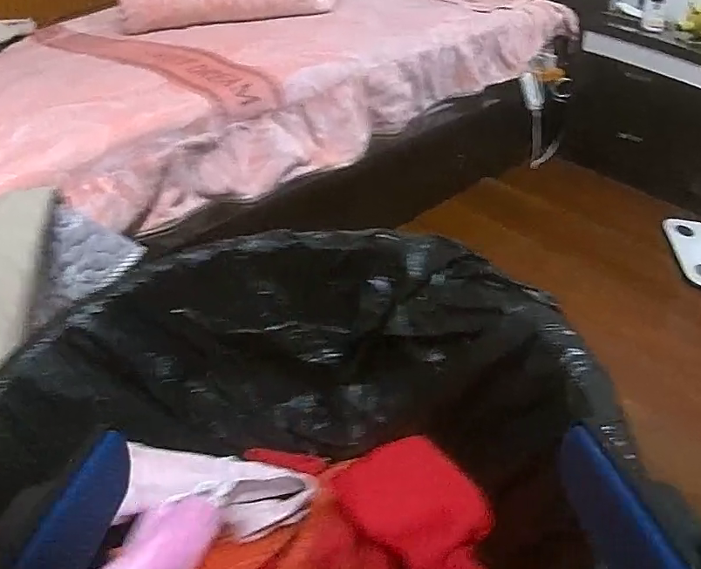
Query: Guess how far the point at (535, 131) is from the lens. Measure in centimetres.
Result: 146.5 centimeters
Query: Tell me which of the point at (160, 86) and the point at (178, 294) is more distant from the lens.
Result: The point at (160, 86)
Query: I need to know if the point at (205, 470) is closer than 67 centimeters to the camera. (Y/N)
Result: Y
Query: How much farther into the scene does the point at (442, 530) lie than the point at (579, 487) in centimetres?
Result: 11.5 centimeters
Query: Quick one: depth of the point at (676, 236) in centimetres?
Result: 121.8 centimeters
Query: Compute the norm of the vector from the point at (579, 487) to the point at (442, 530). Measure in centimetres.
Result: 13.3 centimeters
